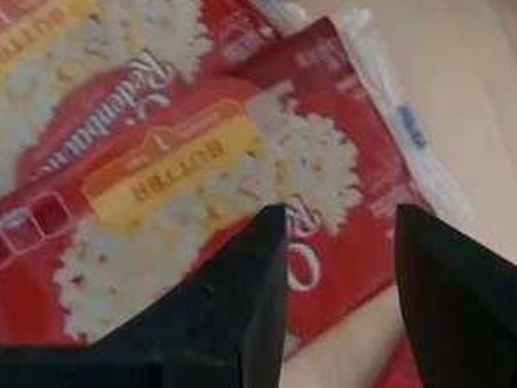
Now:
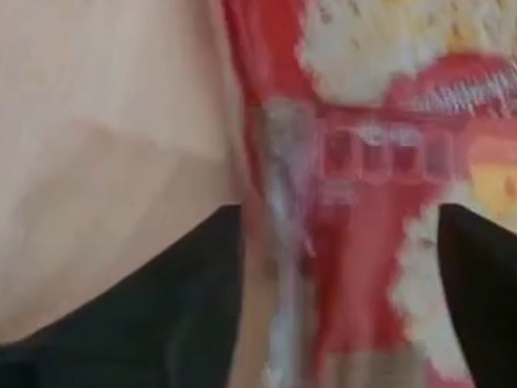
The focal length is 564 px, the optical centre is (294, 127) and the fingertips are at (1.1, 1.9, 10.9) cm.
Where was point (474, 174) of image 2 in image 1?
[95, 206]
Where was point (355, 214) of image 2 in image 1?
[0, 297]
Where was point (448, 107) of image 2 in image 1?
[80, 144]
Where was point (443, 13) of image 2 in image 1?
[42, 68]
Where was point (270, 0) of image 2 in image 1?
out of view
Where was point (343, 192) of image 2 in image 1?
out of view
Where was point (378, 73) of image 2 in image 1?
[2, 163]
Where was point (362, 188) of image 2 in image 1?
out of view
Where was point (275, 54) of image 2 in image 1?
out of view
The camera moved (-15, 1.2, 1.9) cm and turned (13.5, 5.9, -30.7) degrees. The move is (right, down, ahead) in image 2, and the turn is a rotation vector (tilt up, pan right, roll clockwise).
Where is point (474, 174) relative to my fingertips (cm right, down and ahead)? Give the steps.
Same point in image 1: (95, 206)
Lens distortion: small
With the camera's turn undone = (95, 206) rotated by (-13.5, -5.9, 30.7) degrees = (-30, 206)
Disparity in x = -30 - 474 = -504 px
Pixels from centre = -30 - 294 = -324 px
Depth = (focal length * move right - pixels from centre * move ahead) / disparity = (564 * (-15) - (-324) * 1.9) / (-504) = (-8460 - (-615.6)) / (-504) = -7844.4 / (-504) = 15.6 cm
Right of the camera = (x - centre x) * depth / focal length = (474 - 294) * 15.6 / 564 = 5.0 cm
Down from the camera = (y - centre y) * depth / focal length = (174 - 127) * 15.6 / 564 = 1.3 cm
Offset = (right, down, depth) - fingertips = (5.0, 1.3, 15.6) - (1.1, 1.9, 10.9) = (3.9, -0.6, 4.7) cm
Between the fingers? no
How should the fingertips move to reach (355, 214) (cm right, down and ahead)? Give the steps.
Same point in image 1: (0, 297)
Lens distortion: small
With the camera's turn undone = (0, 297) rotated by (-13.5, -5.9, 30.7) degrees = (-192, 241)
Disparity in x = -192 - 355 = -547 px
Pixels from centre = -192 - 294 = -486 px
Depth = (focal length * move right - pixels from centre * move ahead) / disparity = (564 * (-15) - (-486) * 1.9) / (-547) = (-8460 - (-923.4)) / (-547) = -7536.6 / (-547) = 13.8 cm
Right of the camera = (x - centre x) * depth / focal length = (355 - 294) * 13.8 / 564 = 1.5 cm
Down from the camera = (y - centre y) * depth / focal length = (214 - 127) * 13.8 / 564 = 2.1 cm
Offset = (right, down, depth) - fingertips = (1.5, 2.1, 13.8) - (1.1, 1.9, 10.9) = (0.4, 0.2, 2.9) cm
Between the fingers? no
